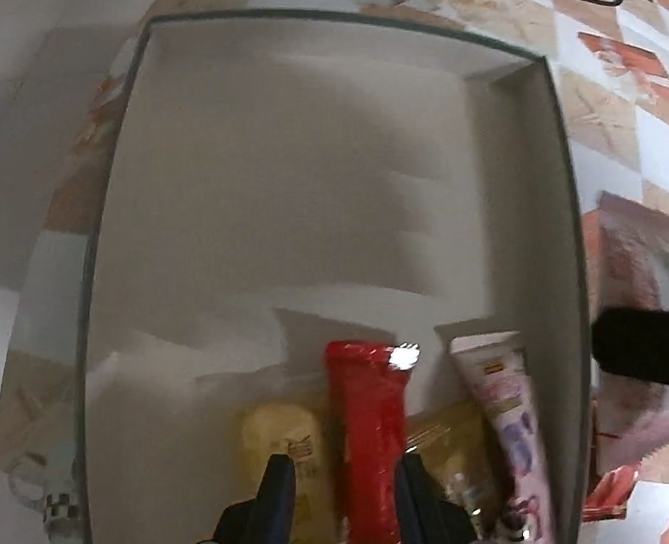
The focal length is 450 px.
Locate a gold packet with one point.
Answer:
(451, 442)

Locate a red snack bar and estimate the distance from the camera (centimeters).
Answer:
(368,434), 16.1 centimeters

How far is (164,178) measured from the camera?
0.659ft

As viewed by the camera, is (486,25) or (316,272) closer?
(316,272)

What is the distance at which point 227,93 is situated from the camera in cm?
21.6

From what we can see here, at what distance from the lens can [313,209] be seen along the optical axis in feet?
0.666

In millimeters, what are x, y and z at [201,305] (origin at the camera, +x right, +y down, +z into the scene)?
(-57, 13, 188)

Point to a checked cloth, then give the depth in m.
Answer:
(650, 103), 0.255 m

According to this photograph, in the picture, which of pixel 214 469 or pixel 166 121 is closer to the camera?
pixel 214 469

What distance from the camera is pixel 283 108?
0.215 meters

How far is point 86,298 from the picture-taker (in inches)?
6.15

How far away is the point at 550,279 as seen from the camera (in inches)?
7.84

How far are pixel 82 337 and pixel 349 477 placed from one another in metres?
0.117

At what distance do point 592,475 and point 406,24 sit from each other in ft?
0.793

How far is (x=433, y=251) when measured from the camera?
20.4cm

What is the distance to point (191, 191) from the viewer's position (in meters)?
0.200

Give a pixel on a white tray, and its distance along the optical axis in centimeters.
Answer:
[324,168], 20.9 centimeters

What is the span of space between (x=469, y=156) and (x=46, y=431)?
0.248 metres

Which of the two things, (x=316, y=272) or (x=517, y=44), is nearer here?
(x=316, y=272)

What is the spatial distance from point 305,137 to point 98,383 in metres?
0.146

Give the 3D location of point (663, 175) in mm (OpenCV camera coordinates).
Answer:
(224, -79, 245)

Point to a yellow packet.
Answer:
(292, 450)
